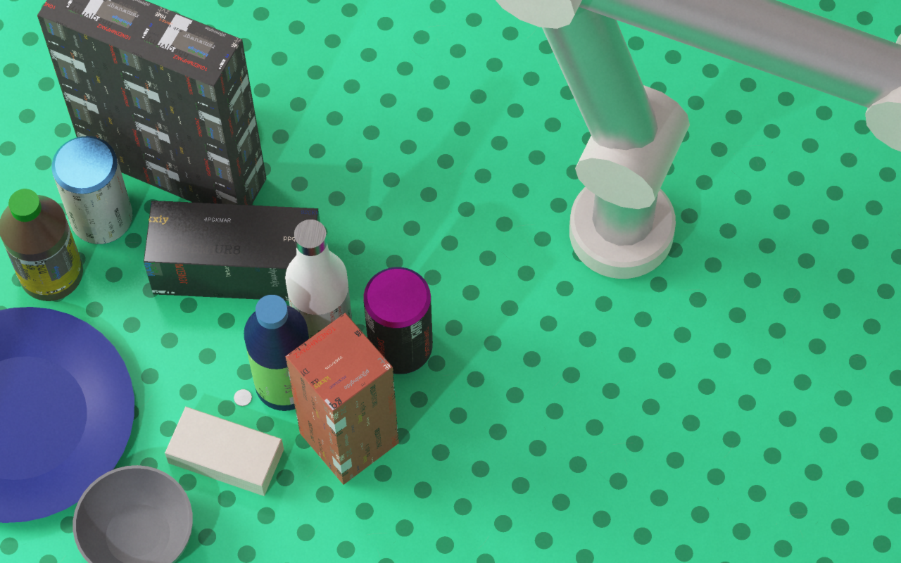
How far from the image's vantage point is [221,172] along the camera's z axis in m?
2.272

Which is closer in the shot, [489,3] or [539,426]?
[539,426]

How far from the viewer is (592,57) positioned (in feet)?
6.647

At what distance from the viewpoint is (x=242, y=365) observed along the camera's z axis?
2.294m

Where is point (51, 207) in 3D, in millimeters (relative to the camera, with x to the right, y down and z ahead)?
(-397, -73, 2232)

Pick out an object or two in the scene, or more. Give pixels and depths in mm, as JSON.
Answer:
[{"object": "box", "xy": [221, 248], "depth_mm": 2264}, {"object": "bottle", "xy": [317, 279], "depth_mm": 2146}]

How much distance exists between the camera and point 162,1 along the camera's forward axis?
2.484m

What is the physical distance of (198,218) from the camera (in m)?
2.279

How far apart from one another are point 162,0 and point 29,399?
491 millimetres

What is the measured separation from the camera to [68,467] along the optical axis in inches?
88.16

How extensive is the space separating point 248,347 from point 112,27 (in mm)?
332

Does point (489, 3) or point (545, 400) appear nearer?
point (545, 400)

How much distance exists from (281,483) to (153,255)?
0.263 metres

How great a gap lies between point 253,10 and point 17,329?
451 mm

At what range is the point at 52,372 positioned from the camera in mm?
2288

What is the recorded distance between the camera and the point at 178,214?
7.484 ft

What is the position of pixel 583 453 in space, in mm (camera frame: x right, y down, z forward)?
(134, 172, 2249)

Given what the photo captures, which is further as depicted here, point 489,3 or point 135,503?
point 489,3
